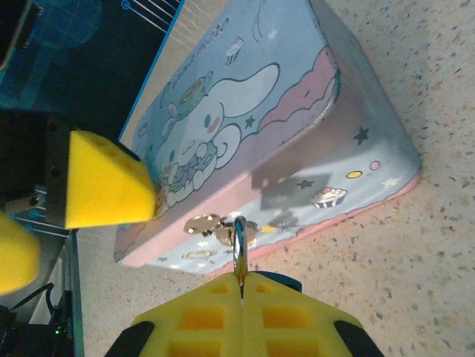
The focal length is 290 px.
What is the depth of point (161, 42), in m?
0.676
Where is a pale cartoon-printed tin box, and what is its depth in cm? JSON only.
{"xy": [274, 128], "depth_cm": 10.4}
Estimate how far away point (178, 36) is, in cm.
54.5
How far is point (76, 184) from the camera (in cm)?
16.0
